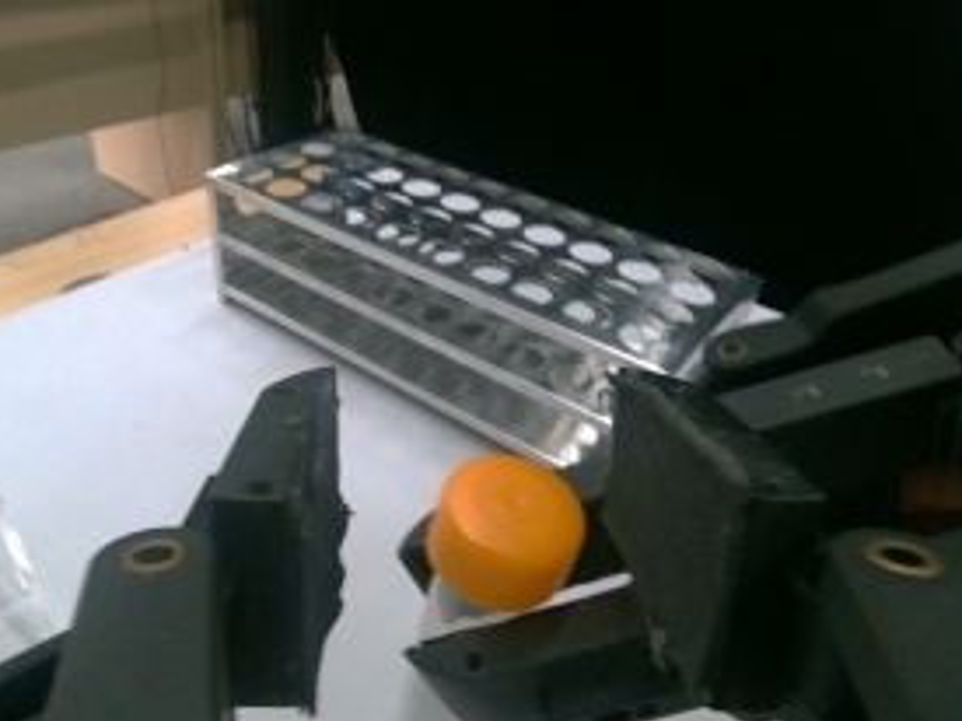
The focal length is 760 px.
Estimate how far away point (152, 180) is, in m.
2.016
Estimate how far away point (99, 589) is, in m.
0.066
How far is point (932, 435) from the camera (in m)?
0.130
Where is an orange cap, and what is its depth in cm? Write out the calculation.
Pixel: (505, 530)
Endpoints: (477, 607), (534, 464)
Size in the image = √((534 − 477)² + (607 − 464)²) = 154 px
Actual size ≈ 2.4 cm
Depth = focal length × actual size / size in the image = 760 × 2.4 / 154 = 11.8 cm
